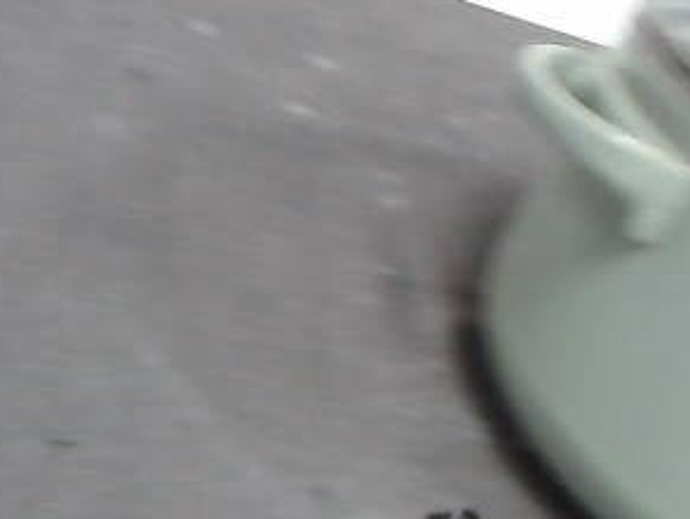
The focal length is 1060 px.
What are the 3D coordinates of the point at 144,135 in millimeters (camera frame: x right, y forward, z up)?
(-82, 455, 51)

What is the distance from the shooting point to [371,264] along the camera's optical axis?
43.0 cm

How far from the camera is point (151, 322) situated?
0.352 metres

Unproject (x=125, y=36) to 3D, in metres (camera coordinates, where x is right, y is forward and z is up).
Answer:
(-0.104, 0.532, 0.106)

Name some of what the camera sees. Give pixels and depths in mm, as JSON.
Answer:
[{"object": "grey table", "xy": [38, 358], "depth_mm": 321}]

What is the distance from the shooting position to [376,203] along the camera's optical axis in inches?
18.71

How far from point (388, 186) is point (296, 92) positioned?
84mm

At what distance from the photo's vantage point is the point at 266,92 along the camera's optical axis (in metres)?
0.532

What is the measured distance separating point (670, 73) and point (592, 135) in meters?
0.034

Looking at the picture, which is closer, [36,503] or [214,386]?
[36,503]

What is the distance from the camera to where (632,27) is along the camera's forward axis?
0.324m

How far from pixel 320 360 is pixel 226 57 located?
236 millimetres

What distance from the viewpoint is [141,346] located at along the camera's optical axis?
34.0 centimetres

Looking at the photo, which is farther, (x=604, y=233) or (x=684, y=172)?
(x=604, y=233)

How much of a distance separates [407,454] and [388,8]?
437 mm

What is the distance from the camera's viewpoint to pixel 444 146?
1.819 feet

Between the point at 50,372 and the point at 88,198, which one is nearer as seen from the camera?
the point at 50,372

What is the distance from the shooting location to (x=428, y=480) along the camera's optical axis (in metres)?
0.329
